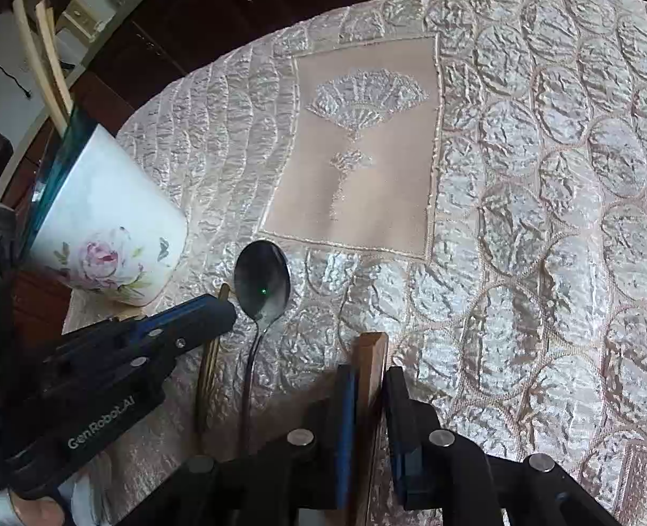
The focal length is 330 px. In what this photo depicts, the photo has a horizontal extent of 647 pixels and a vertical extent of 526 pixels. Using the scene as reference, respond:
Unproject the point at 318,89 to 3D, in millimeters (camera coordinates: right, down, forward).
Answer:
(-6, -114, 194)

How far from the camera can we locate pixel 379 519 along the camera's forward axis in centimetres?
9.5

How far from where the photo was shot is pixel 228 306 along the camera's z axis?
0.171 m

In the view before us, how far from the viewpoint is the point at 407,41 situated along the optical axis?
0.153 meters

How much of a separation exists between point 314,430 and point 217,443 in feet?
0.315

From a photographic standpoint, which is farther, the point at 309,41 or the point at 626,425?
the point at 309,41

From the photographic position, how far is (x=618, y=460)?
0.197 ft

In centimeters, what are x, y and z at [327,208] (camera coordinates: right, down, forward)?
(0.2, -2.8, 16.9)

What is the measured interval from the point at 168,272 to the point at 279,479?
203 mm

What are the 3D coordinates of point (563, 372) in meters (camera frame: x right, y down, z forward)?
(0.083, 0.037, 0.087)

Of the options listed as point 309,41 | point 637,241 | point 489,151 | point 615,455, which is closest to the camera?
point 615,455

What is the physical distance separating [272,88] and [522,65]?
16.6 centimetres

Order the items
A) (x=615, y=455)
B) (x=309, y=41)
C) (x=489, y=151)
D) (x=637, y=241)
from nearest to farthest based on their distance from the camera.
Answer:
(x=615, y=455) < (x=637, y=241) < (x=489, y=151) < (x=309, y=41)

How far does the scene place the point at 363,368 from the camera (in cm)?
11.3

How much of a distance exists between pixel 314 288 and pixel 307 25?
0.189m

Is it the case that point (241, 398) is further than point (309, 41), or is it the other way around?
point (309, 41)

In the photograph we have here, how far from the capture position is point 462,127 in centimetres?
14.2

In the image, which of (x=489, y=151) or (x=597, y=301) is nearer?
(x=597, y=301)

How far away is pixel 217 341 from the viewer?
6.75 inches

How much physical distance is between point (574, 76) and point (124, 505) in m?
0.395

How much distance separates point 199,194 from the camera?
0.817 feet

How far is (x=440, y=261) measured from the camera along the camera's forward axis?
128mm

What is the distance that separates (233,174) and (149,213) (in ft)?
0.222
